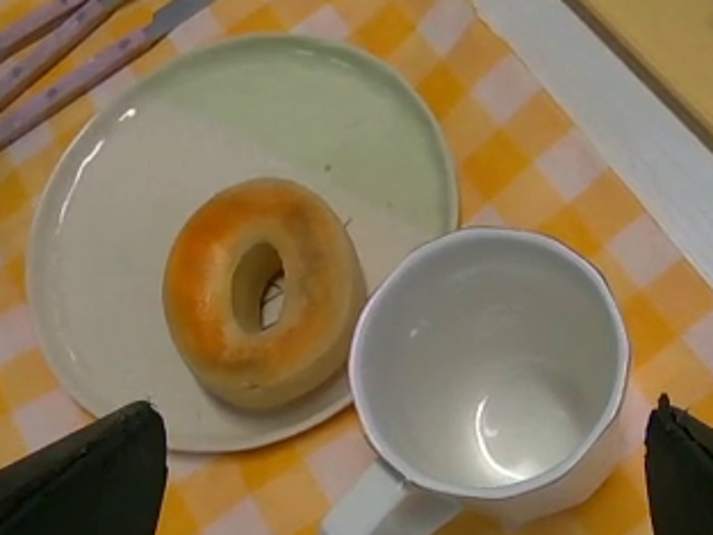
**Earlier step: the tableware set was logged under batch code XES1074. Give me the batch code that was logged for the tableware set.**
XES1074

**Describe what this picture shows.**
A bagel-like roll sits on a pale green and cream plate beside an empty white mug, on an orange and white checked cloth with some utensils in the corner.

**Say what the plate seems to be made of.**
Glazed ceramic, it seems.

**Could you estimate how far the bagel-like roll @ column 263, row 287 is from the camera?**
Roughly 38.8 centimeters

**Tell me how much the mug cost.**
Can't tell from the photo.

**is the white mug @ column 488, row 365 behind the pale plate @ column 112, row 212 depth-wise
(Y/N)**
N

